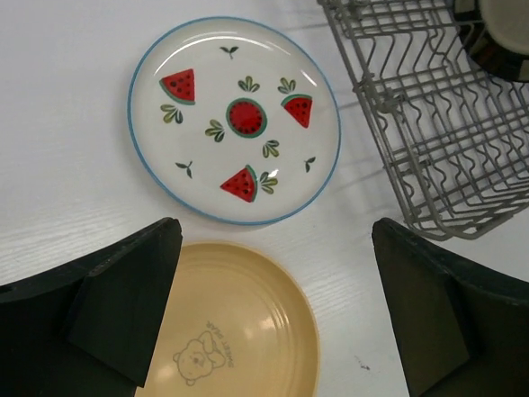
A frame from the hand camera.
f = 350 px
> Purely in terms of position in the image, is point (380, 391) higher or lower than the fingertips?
lower
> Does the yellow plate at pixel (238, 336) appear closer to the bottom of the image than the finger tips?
yes
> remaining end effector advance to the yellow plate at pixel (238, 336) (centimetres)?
1.0 centimetres
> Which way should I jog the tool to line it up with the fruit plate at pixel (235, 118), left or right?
left
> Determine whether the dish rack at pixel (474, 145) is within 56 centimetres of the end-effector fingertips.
yes
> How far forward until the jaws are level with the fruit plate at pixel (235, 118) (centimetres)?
18.5 centimetres
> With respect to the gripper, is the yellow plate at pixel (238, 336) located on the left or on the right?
left
